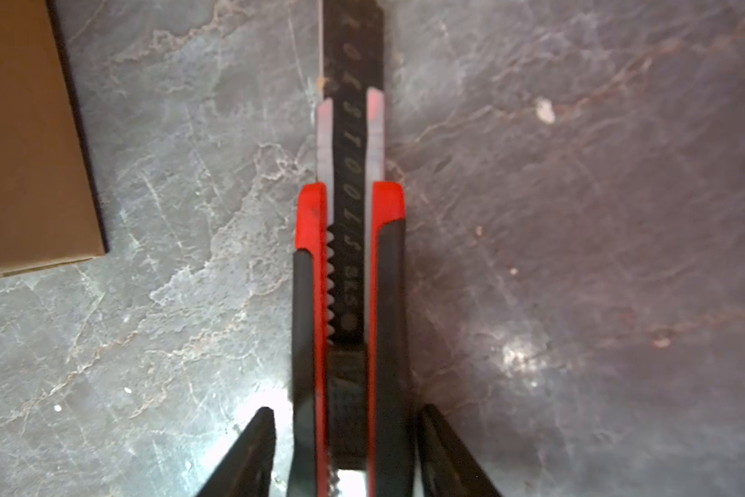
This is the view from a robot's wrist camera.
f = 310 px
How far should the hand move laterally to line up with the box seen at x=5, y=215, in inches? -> Around 3.7 inches left.
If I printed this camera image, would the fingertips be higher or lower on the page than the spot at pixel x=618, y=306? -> In the camera image, the fingertips appear lower than the spot at pixel x=618, y=306.
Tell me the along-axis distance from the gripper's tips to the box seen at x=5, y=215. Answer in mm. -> Close to 21 millimetres.
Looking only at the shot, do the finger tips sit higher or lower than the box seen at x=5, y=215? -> The finger tips are lower in the shot.
